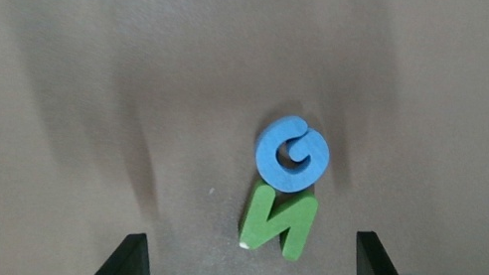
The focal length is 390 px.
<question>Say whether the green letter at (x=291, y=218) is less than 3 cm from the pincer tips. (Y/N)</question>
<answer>Y</answer>
